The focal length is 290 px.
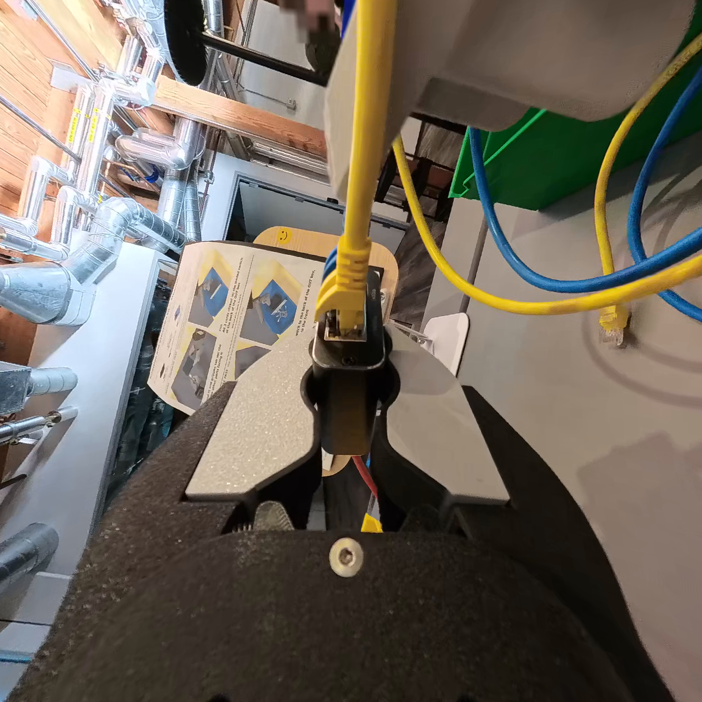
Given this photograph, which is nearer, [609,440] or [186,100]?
[609,440]

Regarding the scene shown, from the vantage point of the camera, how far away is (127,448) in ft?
10.915

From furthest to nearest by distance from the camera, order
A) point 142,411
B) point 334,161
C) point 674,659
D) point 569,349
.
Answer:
point 142,411 > point 569,349 > point 674,659 > point 334,161

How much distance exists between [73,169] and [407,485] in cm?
346.7

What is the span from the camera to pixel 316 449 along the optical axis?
0.072m

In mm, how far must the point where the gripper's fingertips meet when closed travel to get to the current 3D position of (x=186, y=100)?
3483

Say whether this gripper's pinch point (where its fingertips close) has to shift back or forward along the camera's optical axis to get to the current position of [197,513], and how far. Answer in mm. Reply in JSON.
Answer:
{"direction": "back", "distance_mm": 85}

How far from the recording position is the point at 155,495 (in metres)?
0.062

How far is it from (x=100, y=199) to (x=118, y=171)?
29.66 inches

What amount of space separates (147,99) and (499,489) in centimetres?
336.5

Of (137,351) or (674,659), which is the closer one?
(674,659)

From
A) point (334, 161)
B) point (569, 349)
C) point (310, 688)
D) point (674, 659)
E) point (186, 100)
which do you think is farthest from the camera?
point (186, 100)

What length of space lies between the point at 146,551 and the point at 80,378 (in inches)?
131.43

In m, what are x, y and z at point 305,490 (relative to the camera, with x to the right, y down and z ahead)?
(-0.011, 0.035, 0.073)

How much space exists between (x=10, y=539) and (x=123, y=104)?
3551mm

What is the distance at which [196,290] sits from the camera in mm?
496

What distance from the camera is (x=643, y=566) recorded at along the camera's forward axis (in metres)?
0.168

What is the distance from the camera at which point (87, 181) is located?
2.238 m

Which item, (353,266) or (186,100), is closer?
(353,266)

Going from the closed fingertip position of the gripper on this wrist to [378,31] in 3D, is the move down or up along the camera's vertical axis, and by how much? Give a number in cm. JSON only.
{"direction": "up", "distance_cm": 4.4}

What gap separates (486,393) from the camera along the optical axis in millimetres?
347

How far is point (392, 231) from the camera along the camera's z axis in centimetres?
431.0

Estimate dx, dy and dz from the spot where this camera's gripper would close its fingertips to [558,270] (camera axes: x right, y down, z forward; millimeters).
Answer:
(203, -70, 143)

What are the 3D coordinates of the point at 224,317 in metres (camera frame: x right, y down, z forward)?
(-0.199, -0.052, 0.463)

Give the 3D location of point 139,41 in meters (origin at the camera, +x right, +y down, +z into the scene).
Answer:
(-1.680, -2.458, 2.339)

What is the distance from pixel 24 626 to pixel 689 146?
430.4 cm

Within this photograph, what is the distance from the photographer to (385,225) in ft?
13.857
